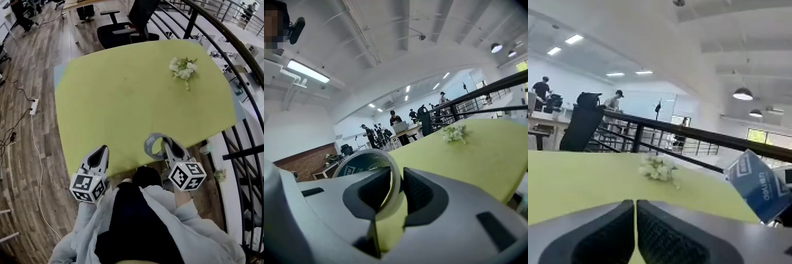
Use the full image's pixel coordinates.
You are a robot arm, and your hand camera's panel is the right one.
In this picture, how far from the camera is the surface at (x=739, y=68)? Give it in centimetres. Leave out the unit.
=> 549.0
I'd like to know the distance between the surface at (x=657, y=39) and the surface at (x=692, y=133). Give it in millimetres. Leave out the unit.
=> 3104
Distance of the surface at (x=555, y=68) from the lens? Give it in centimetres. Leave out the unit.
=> 500.4
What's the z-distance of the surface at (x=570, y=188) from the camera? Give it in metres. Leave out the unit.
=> 0.429
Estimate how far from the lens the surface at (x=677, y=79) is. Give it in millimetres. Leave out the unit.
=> 4366
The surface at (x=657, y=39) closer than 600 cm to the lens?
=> yep
